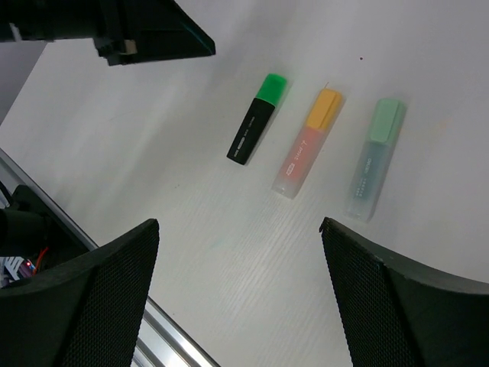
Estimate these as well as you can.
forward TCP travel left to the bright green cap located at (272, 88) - 211 millimeters
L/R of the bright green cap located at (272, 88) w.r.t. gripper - Right
